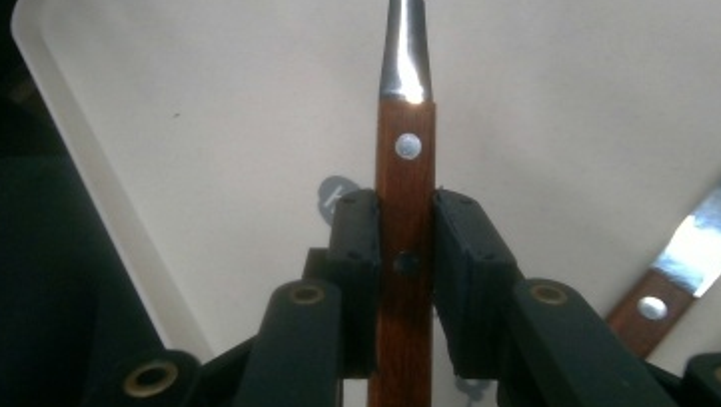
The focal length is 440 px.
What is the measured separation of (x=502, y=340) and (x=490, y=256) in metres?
0.014

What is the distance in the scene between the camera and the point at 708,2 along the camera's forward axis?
0.469 feet

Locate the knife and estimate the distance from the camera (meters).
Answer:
(710, 230), 0.122 meters

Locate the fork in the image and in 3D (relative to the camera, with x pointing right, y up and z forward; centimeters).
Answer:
(402, 204), at (0.9, 0.0, 9.2)

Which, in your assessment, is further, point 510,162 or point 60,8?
point 60,8

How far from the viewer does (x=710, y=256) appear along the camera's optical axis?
121mm

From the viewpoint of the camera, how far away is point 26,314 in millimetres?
218

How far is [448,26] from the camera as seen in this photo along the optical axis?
0.173 m

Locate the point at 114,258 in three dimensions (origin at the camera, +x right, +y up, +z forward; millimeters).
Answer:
(-114, -25, 202)

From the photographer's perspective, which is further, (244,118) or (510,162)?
(244,118)

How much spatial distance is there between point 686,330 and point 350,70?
0.146 metres

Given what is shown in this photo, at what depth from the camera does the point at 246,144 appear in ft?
0.625

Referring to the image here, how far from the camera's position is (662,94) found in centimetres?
13.9

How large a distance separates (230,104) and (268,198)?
0.174 ft

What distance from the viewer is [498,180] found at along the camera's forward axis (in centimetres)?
15.0

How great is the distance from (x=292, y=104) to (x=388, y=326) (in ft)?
0.407

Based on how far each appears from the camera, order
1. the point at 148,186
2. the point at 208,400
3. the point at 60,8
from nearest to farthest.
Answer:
the point at 208,400 < the point at 148,186 < the point at 60,8

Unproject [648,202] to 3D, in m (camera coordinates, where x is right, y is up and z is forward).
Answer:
(0.089, 0.000, 0.132)

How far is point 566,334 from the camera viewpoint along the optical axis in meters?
0.060
